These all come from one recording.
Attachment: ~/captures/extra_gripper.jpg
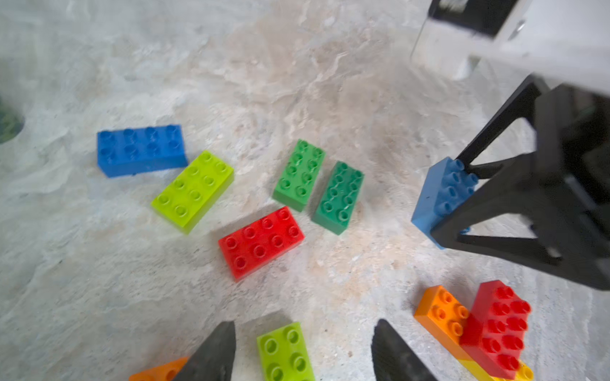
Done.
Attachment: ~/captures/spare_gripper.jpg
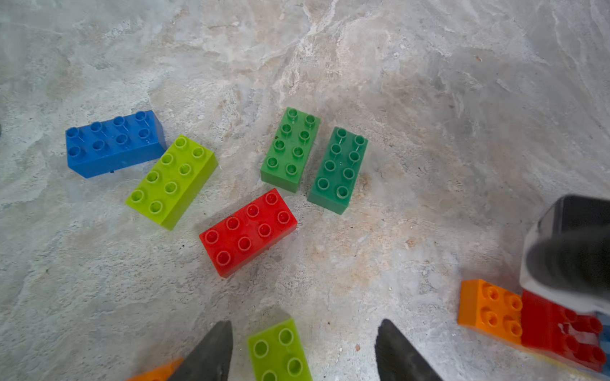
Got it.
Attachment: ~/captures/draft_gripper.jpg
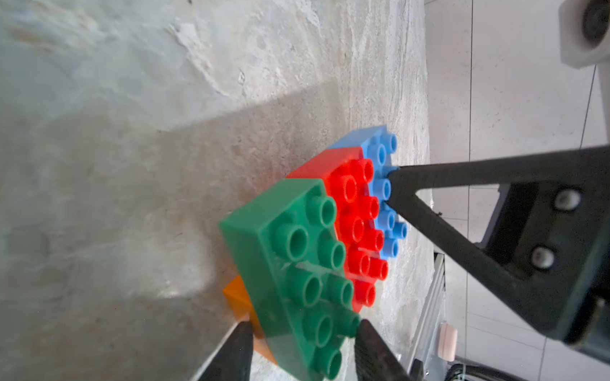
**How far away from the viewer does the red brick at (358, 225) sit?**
11 cm

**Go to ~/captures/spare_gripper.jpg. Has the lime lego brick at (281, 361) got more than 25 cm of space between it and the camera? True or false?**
False

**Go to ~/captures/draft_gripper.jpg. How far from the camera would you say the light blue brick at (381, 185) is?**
12 cm

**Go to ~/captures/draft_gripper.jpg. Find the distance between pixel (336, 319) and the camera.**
9 cm

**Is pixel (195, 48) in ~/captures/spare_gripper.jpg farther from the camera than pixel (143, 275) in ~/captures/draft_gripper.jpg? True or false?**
True

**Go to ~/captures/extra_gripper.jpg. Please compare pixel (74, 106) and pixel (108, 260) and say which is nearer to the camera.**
Pixel (108, 260)

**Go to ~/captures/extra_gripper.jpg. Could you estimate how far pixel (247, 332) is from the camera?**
18 cm

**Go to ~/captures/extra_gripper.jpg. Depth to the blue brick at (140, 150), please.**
20 cm

